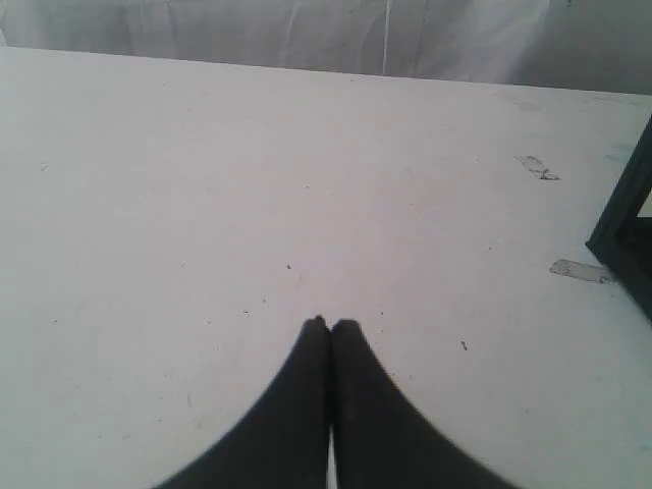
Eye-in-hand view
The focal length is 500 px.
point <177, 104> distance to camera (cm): 59.0
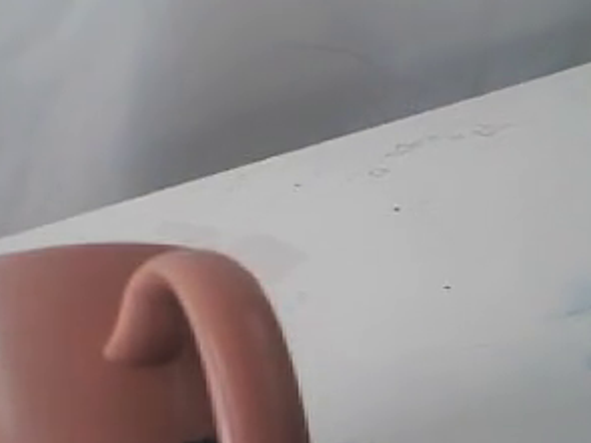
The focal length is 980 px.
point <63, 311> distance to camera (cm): 13.5
